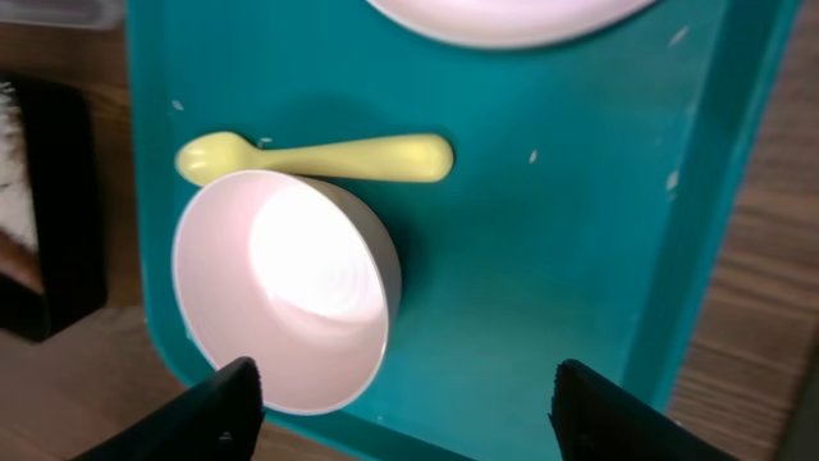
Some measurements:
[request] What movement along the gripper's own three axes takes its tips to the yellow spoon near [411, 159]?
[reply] 0.2 centimetres to the right, 1.9 centimetres up and 12.1 centimetres forward
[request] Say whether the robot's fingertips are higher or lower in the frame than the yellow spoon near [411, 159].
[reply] lower
